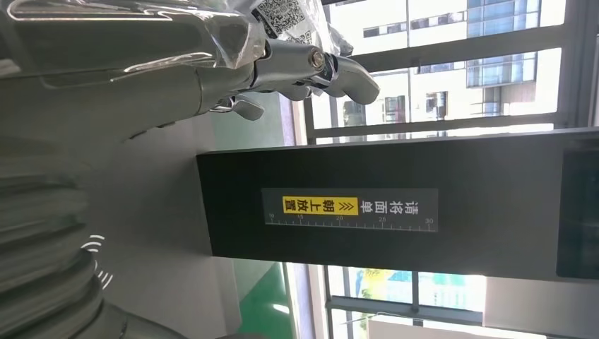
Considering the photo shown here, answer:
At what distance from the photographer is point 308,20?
0.283 m

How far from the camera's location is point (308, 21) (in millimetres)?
284
